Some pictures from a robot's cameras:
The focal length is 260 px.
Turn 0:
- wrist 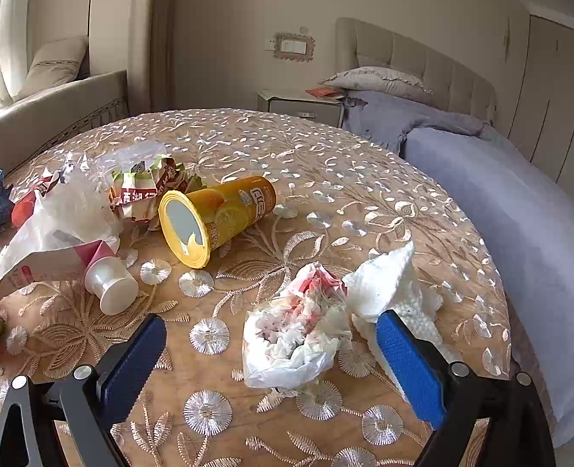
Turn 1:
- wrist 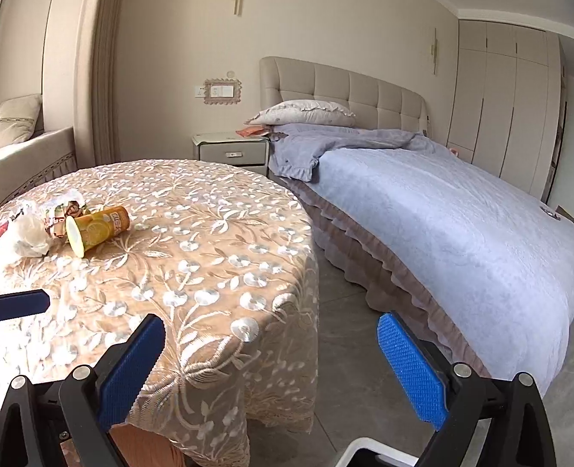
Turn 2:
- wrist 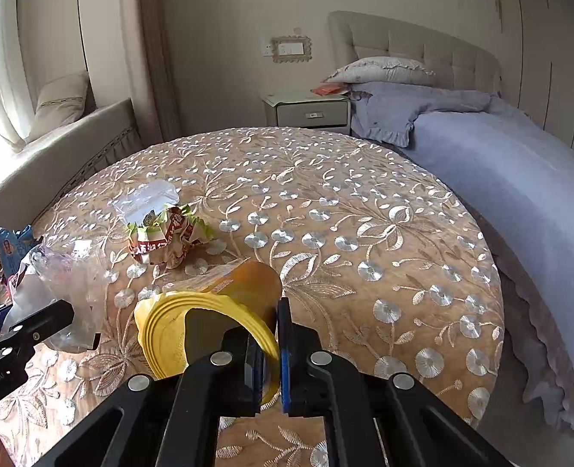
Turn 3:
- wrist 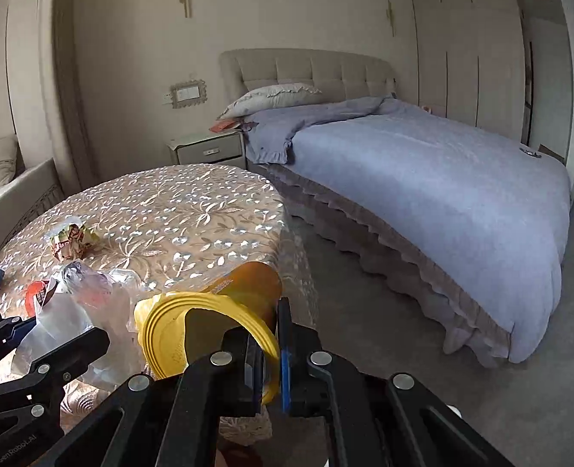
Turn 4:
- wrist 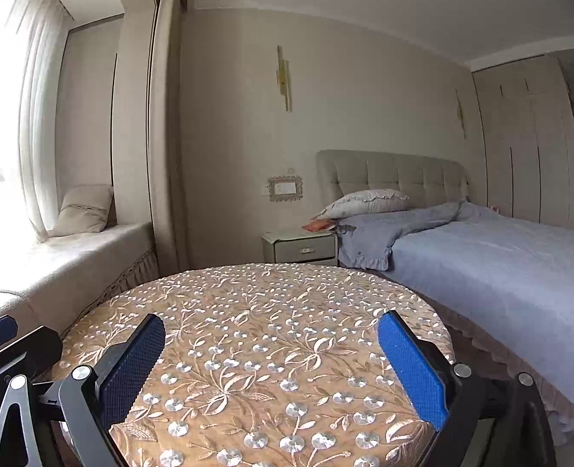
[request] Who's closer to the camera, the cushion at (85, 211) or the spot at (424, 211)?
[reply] the cushion at (85, 211)
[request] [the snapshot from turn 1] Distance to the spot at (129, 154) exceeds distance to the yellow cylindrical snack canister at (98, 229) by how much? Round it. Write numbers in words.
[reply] one hundred thirty-three centimetres
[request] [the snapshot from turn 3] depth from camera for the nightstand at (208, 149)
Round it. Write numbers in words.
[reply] one hundred sixty-two centimetres
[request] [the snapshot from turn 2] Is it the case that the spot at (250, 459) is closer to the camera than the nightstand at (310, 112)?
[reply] yes
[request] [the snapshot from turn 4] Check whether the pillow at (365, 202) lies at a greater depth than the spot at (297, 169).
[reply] no
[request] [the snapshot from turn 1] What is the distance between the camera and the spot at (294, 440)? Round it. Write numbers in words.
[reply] fifty-three centimetres
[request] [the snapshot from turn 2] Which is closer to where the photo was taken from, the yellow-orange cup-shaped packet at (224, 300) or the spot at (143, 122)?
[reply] the yellow-orange cup-shaped packet at (224, 300)
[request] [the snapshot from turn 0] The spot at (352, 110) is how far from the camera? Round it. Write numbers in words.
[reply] one hundred forty-two centimetres
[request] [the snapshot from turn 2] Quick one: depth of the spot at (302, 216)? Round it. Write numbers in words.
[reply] thirty-one centimetres
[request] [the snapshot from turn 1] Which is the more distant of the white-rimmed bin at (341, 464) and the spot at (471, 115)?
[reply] the spot at (471, 115)
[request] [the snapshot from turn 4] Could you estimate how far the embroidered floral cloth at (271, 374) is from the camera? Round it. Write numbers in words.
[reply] thirty-two centimetres
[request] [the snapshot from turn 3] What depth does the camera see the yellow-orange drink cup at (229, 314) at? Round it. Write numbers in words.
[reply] eight centimetres
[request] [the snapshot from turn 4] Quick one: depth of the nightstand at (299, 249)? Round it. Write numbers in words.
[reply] one hundred eighty centimetres
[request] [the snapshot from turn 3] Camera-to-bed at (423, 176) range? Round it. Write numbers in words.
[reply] seventy-one centimetres
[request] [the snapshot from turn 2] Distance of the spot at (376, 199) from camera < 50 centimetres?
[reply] yes
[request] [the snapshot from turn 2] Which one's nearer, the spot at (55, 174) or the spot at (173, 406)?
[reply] the spot at (173, 406)
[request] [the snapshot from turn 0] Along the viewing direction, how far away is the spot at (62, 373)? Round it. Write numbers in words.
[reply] ten centimetres
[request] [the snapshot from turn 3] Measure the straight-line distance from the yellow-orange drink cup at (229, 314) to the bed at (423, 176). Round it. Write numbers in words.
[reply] seventy-nine centimetres
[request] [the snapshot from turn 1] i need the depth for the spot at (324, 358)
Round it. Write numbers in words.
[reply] seventy-eight centimetres
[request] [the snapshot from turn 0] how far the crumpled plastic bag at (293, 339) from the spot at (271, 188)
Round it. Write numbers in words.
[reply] fifteen centimetres
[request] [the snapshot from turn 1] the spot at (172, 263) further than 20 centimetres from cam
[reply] yes
